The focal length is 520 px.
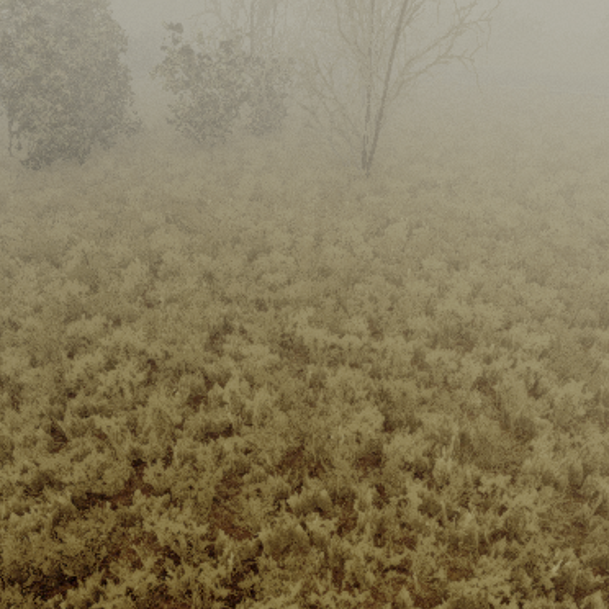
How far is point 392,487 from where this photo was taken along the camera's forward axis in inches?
232

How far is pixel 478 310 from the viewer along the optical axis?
848 cm

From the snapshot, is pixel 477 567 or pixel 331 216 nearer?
pixel 477 567

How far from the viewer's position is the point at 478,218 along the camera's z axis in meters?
12.9

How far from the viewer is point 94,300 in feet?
33.8

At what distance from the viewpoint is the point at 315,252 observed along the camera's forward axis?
1091 centimetres

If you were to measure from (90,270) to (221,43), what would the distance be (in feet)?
38.8

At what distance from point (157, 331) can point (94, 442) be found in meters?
2.37

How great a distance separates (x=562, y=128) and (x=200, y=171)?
12.7 meters

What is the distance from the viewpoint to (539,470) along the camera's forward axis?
574cm

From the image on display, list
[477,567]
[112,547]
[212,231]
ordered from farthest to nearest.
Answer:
[212,231] > [112,547] > [477,567]

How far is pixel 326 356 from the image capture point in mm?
8124

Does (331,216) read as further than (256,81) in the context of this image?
No

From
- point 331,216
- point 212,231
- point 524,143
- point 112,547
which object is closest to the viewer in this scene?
point 112,547

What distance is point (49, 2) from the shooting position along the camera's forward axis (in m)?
19.9

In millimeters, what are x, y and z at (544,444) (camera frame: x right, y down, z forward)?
(2871, 1698, 6167)

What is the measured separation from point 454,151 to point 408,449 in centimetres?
1441

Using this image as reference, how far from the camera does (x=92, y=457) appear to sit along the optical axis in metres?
5.94

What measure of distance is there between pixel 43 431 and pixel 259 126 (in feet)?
56.6

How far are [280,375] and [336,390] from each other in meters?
0.90
